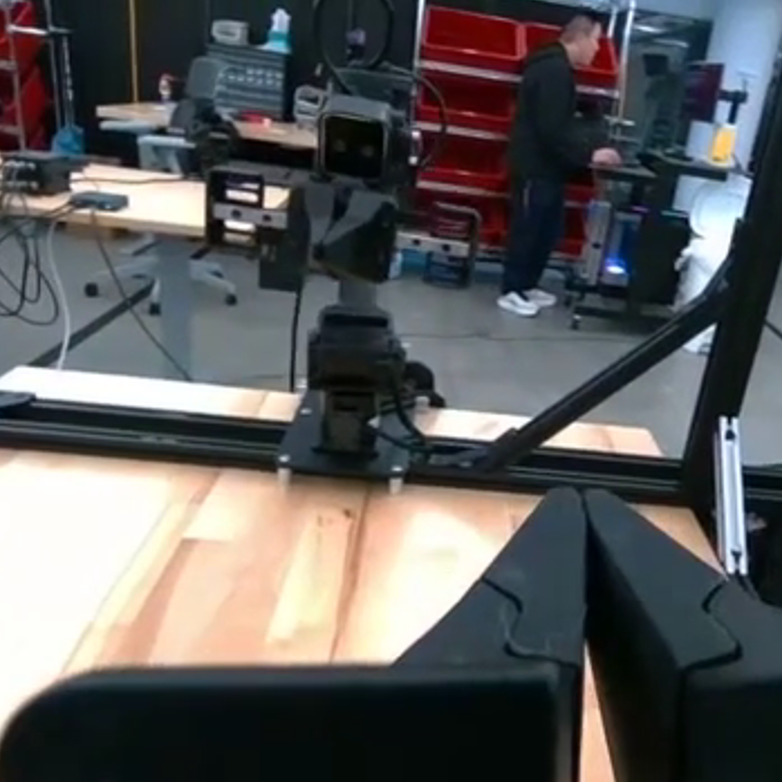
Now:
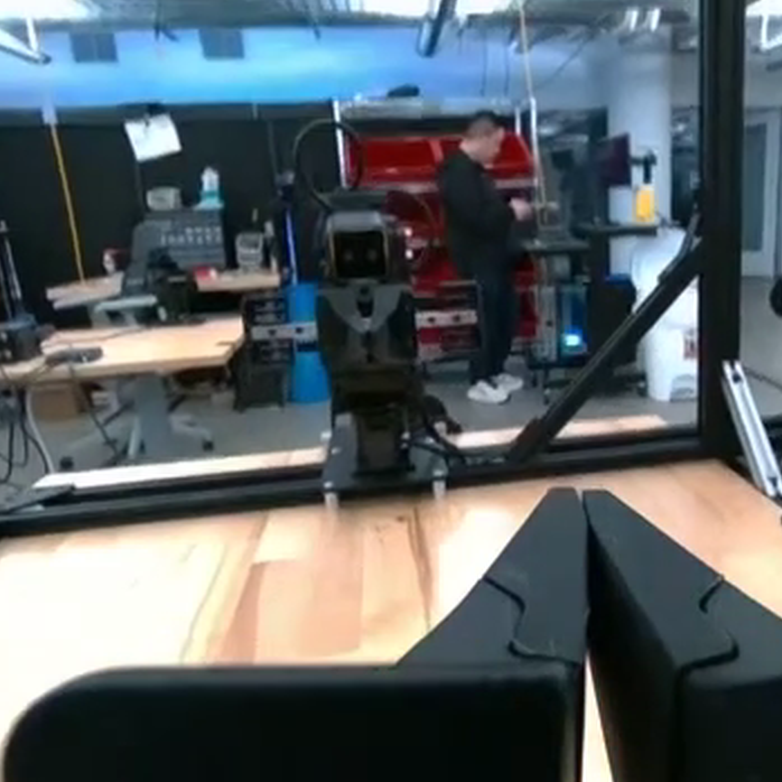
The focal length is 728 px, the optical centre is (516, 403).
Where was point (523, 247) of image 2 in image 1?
[585, 161]
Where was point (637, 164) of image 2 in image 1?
[725, 100]
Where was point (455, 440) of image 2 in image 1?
[431, 424]
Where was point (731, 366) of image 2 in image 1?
[728, 422]
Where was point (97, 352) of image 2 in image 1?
[122, 201]
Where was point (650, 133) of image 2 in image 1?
[751, 62]
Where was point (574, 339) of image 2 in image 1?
[617, 268]
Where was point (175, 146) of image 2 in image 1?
out of view
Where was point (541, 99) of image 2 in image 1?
[641, 1]
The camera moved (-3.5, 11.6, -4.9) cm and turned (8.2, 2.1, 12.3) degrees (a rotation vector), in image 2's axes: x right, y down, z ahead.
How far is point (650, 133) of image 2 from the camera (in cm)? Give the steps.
Match in image 1: (751, 62)
Lens distortion: small
With the camera's turn undone = (751, 62) rotated by (-8.2, -2.1, -12.3) degrees = (648, 148)
Parallax in y = 148 - 133 = 15 px
Pixels from centre = 148 - 403 = -255 px
Depth = (focal length · move down - pixels from centre · move ahead) / parallax = (728 · 11.6 - (-255) · (-4.9)) / 15 = (8444.8 - 1249.5) / 15 = 7195.3 / 15 = 479.7 cm
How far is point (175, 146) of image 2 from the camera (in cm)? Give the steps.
Match in image 1: out of view, so can't triangulate
Depth by eye ≈ 457.5 cm
